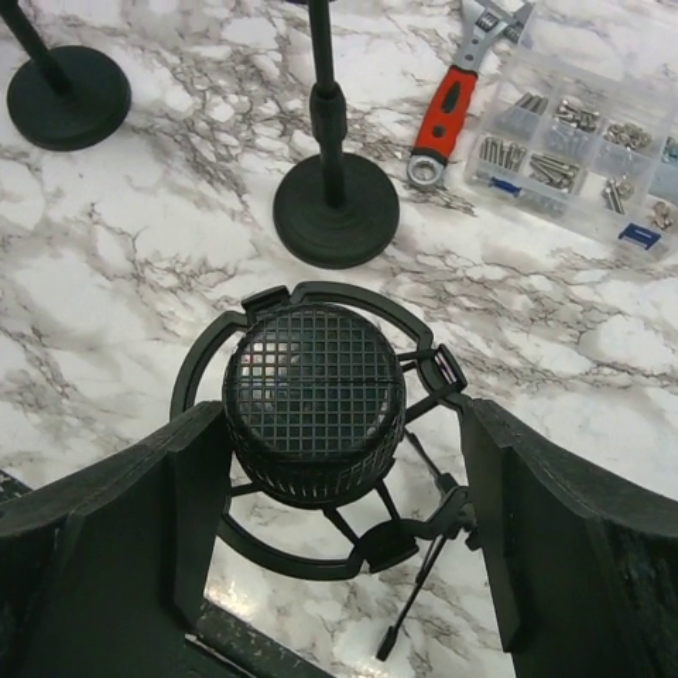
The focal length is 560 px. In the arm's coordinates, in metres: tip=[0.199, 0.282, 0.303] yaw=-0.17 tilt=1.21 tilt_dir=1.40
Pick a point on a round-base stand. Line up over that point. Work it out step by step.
Round-base stand: pixel (339, 239)
Where the gripper would land: (346, 415)
Offset right in the image ~ -0.016 m
Offset up in the image ~ 0.204 m
Image right, in the arm's axes = (cos(yaw), sin(yaw)) = (cos(-0.17), sin(-0.17)) = (0.986, -0.169)
Image up, in the arm's axes = (-sin(yaw), cos(yaw)) = (0.169, 0.986)
Move = offset right * image right + offset up * image up = -0.016 * (0.986, -0.169) + 0.204 * (0.169, 0.986) = (0.019, 0.204) m
New position = tip + move = (0.199, 0.282) + (0.019, 0.204) = (0.218, 0.486) m
Distance to move = sqrt(0.019**2 + 0.204**2) = 0.205 m
Lined up already (within 0.02 m)? 0.205 >= 0.02, so no
